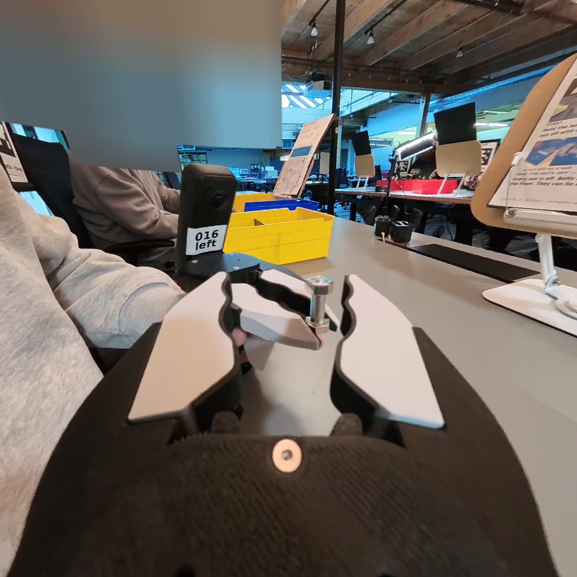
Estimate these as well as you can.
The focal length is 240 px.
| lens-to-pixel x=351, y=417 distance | 6.1 cm |
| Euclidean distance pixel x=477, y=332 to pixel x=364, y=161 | 282.5 cm |
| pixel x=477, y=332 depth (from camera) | 32.2 cm |
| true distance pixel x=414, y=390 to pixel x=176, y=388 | 6.7 cm |
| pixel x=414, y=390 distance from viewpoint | 6.8 cm |
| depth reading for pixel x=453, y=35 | 488.4 cm |
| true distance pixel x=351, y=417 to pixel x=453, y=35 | 778.2 cm |
